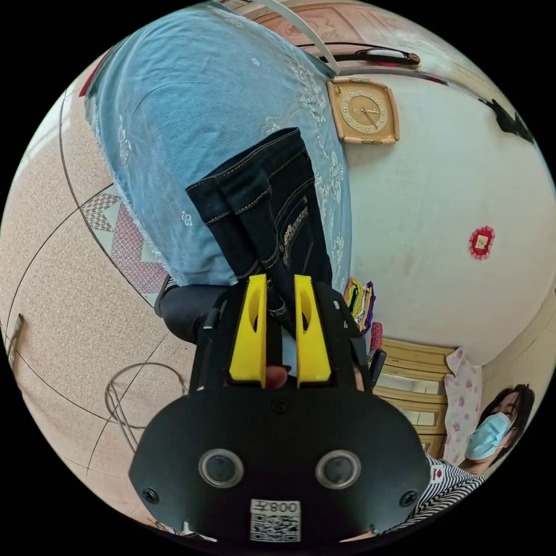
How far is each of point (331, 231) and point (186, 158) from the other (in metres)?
0.815

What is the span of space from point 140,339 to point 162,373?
1.009 ft

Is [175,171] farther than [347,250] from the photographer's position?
No

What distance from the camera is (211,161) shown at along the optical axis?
0.198 meters

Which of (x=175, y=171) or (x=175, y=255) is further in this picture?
(x=175, y=255)

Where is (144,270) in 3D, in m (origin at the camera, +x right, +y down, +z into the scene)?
(-0.758, -0.074, 0.724)

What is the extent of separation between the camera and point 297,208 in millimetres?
376

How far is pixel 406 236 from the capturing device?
1.253 metres

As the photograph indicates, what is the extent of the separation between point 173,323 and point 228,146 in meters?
0.444

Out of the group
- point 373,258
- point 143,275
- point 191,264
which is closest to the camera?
point 191,264

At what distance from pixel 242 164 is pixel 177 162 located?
11.8 centimetres

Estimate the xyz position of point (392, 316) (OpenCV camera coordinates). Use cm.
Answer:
(164.7, 48.4, 202.7)

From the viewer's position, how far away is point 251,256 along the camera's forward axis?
22.9 cm

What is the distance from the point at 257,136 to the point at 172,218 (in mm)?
239

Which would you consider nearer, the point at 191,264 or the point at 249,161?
the point at 249,161

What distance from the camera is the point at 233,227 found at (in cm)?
20.2

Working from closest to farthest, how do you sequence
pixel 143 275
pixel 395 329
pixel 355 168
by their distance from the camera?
1. pixel 143 275
2. pixel 355 168
3. pixel 395 329

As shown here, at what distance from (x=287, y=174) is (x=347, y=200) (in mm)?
1126

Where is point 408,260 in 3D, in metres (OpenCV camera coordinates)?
(1.361, -0.237, 1.400)

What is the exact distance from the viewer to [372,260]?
1628mm

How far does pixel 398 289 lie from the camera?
1686mm

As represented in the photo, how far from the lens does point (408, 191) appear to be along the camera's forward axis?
98.9 centimetres

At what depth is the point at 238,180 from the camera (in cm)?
17.1
